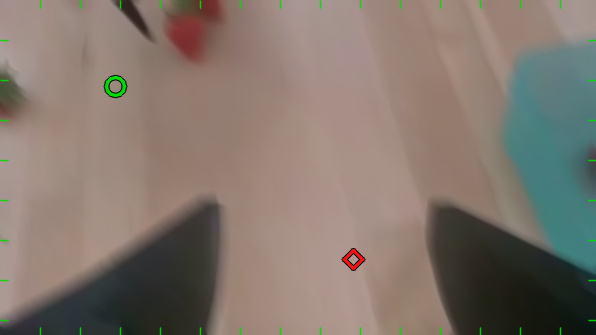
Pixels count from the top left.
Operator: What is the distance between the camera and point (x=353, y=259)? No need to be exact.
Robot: 13 in
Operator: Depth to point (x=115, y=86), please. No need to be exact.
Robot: 16 in
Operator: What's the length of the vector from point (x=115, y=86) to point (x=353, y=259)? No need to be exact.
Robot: 9 in
